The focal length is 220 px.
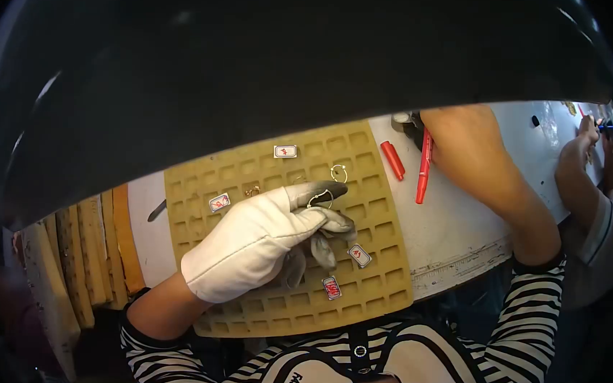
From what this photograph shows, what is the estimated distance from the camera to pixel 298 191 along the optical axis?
0.166 metres

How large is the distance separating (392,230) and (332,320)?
0.112m

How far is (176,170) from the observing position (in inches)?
9.58

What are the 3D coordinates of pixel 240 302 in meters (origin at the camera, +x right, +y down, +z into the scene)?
(-0.071, 0.123, 0.215)

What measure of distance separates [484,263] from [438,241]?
0.083m

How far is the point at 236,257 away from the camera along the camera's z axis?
0.452 feet

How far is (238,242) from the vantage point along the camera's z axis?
14.1 cm

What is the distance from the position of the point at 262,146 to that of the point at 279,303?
172 mm

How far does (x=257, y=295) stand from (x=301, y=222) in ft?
0.386

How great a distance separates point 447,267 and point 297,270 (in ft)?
0.588

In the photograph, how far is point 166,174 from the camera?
0.798 ft

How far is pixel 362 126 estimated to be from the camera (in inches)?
9.23

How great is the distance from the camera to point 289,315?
0.206 meters

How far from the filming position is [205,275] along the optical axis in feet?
0.448

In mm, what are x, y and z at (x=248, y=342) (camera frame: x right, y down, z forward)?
(-136, 372, 438)

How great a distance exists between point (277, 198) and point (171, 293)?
5.03 inches

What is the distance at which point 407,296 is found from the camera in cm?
19.8

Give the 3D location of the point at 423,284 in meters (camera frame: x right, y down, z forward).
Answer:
(0.134, 0.107, 0.212)
